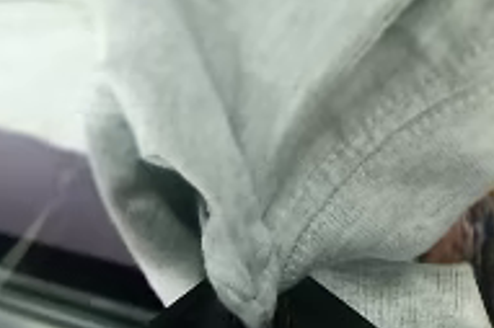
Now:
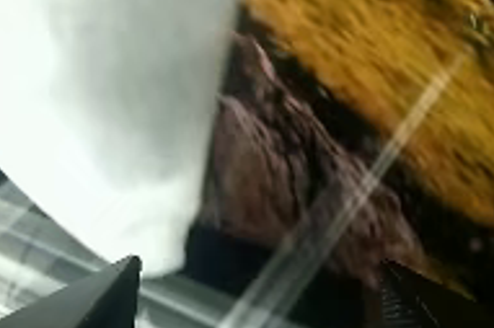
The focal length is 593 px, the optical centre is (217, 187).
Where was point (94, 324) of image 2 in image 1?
on the gripper
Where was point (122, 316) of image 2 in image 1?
on the gripper
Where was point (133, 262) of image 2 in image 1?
on the gripper
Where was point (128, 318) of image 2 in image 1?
on the gripper
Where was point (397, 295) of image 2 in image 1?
on the gripper
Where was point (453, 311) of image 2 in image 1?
on the gripper
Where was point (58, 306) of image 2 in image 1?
on the gripper
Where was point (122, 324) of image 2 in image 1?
on the gripper
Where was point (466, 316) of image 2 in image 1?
on the gripper
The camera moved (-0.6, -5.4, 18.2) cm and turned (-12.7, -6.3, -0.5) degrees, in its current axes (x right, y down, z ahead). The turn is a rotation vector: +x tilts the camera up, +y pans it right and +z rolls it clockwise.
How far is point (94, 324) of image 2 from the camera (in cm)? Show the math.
In image 1: it moves with the camera, so can't triangulate
Estimated depth ~ 13.3 cm
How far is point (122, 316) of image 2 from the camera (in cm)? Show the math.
In image 1: it moves with the camera, so can't triangulate
Estimated depth ~ 15.3 cm
